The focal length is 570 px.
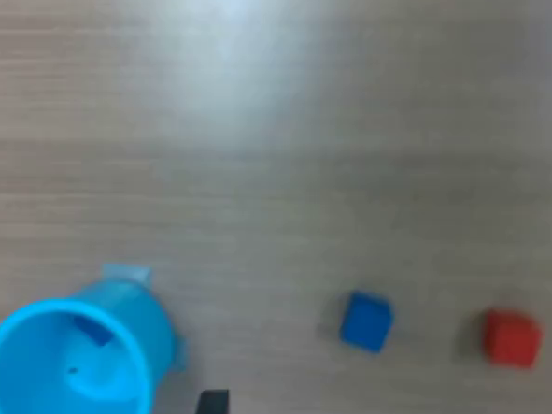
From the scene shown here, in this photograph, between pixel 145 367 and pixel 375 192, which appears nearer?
pixel 145 367

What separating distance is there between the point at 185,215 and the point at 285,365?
121mm

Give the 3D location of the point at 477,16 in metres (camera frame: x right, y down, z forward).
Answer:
(0.119, -0.112, 0.339)

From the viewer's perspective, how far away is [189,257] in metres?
0.380

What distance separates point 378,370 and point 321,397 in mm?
43

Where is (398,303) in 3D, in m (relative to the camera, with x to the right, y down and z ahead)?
(0.079, 0.062, 0.370)

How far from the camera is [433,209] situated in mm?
359

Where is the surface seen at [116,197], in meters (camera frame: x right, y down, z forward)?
(-0.106, -0.006, 0.380)

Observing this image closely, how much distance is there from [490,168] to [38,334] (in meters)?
0.299

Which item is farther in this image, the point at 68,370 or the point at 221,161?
the point at 68,370

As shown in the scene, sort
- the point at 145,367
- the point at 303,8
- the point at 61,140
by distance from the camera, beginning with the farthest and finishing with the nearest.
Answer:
1. the point at 61,140
2. the point at 303,8
3. the point at 145,367

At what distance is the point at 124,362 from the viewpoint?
0.389m

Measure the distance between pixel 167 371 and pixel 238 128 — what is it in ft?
0.567

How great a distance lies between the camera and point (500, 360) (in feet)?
1.122

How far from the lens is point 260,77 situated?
1.175 feet

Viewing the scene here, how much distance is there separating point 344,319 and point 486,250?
0.099 meters

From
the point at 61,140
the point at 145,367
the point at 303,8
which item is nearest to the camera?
the point at 145,367

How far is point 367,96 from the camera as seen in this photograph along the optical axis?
353 millimetres

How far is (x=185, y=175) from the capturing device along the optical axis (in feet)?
1.222

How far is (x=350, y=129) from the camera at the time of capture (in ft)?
1.172

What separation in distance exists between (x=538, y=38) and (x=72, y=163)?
11.78 inches

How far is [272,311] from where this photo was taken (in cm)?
38.0

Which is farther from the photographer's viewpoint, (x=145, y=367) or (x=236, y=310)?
(x=236, y=310)
